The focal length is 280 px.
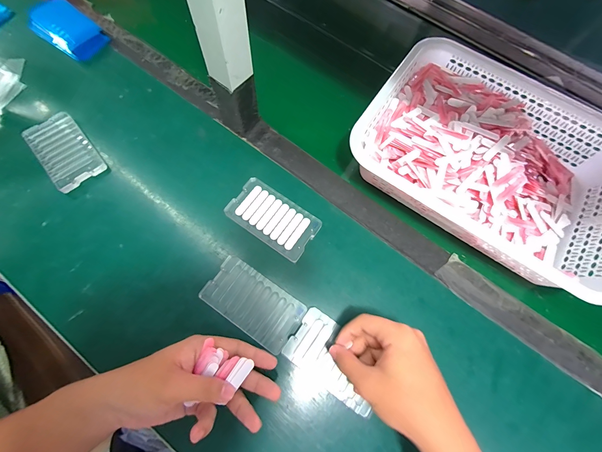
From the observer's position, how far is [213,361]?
281 mm

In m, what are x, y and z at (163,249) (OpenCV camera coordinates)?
(-0.186, 0.032, 0.377)

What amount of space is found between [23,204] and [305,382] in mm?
453

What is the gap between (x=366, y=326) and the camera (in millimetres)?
292

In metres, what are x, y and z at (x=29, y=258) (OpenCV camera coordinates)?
(-0.356, 0.043, 0.366)

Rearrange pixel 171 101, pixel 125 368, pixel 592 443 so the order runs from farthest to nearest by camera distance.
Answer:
pixel 171 101 > pixel 592 443 > pixel 125 368

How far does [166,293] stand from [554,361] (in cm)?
49.6

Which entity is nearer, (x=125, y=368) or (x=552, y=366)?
(x=125, y=368)

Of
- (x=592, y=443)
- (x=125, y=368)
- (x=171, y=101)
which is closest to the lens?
(x=125, y=368)

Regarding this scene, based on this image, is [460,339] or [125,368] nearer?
[125,368]

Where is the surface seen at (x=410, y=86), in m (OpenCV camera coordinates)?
(0.168, -0.214, 0.428)

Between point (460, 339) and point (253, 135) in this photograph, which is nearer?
point (460, 339)

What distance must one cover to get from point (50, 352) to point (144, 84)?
606 millimetres

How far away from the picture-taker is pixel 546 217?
405 millimetres

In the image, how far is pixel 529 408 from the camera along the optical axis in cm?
33.7

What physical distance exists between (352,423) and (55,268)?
41.4cm

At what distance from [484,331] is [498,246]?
112 millimetres

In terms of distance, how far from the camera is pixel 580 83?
50.4cm

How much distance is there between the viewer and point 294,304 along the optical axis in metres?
0.351

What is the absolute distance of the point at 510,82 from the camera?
41.3 cm

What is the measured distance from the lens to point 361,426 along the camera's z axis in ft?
1.042

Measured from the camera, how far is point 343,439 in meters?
0.314
